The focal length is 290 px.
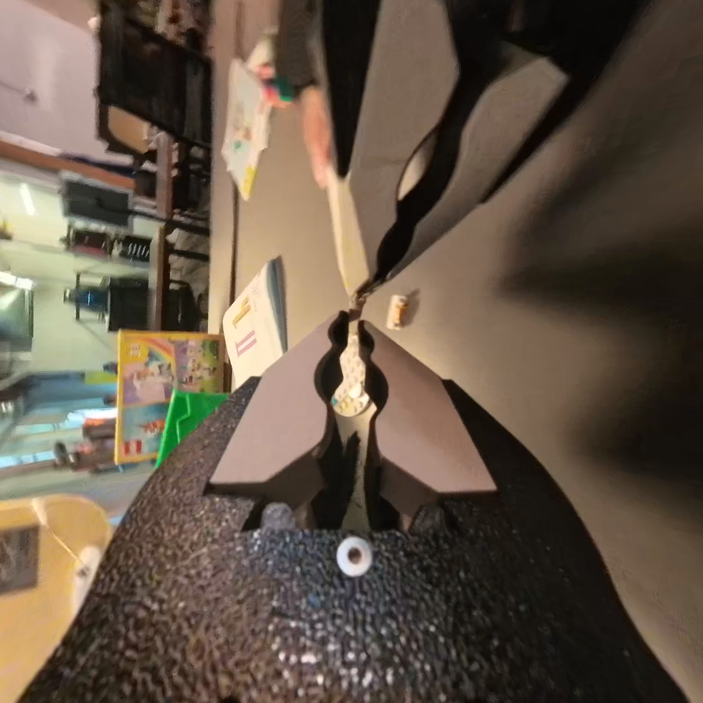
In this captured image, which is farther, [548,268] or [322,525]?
[322,525]

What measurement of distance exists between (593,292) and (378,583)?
12.4 cm

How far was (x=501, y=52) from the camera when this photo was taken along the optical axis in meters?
0.08

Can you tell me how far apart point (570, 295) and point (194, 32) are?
3997mm

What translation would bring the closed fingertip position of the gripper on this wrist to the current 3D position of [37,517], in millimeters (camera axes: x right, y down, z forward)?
(-351, 200, 177)

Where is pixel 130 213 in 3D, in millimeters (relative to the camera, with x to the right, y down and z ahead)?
(-1267, -793, 1692)

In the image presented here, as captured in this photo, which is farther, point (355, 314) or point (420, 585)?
point (355, 314)

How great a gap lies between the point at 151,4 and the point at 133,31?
3.62 metres

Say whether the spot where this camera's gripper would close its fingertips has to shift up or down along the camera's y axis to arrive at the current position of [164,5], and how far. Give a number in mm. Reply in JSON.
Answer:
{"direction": "up", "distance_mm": 2184}

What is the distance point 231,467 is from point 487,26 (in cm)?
13.5

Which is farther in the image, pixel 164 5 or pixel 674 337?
pixel 164 5

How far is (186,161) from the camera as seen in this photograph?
184.0cm

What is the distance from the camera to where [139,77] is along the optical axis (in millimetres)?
1490

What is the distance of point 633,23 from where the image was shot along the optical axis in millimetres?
103

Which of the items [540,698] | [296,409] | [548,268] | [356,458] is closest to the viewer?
[540,698]

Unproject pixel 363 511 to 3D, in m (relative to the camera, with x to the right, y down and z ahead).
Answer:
(0.009, 0.116, 0.213)

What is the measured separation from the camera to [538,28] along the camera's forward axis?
7.8cm

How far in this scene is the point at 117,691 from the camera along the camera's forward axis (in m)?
0.04

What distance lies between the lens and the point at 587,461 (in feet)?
0.37

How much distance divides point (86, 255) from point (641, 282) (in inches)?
256.79

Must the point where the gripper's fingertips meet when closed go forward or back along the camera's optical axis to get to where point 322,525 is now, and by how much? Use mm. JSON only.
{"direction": "forward", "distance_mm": 83}

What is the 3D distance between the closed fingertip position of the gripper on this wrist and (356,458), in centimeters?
11.7

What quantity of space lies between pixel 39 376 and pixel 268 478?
6980mm

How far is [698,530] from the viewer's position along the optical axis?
0.09 metres

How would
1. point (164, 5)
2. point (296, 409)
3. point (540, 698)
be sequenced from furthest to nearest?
point (164, 5), point (296, 409), point (540, 698)

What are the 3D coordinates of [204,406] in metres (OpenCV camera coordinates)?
(-0.132, 0.049, 0.265)

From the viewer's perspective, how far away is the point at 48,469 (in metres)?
4.45
